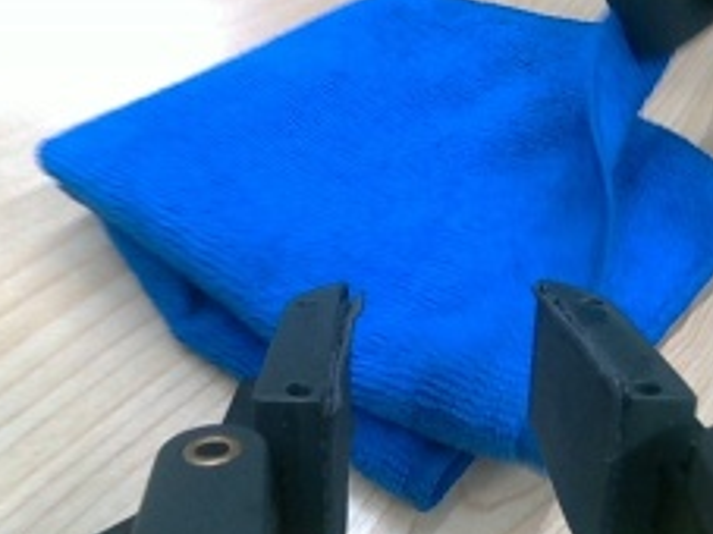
Prompt: I need to know if pixel (x=592, y=158) is closer than 100 mm to the camera.
Response: Nope

Prompt: Work out how much farther pixel (x=83, y=26) lies from the camera than pixel (x=435, y=435) does. Answer in millimeters.
Response: 131 mm.

Prompt: For this photo, is pixel (x=378, y=444) or pixel (x=39, y=343) closer to the camera?
Response: The closer one is pixel (x=378, y=444).

Prompt: From where this photo was taken, how far away is pixel (x=431, y=234) (millimeters)?
Response: Somewhere near 178 mm.

Prompt: How far apart, point to point, are pixel (x=39, y=343) and pixel (x=83, y=26) (millimeters)?
Response: About 150 mm apart.

Prompt: What's the range from the camera to pixel (x=152, y=431) (millimeters)?
Response: Depth: 161 mm.

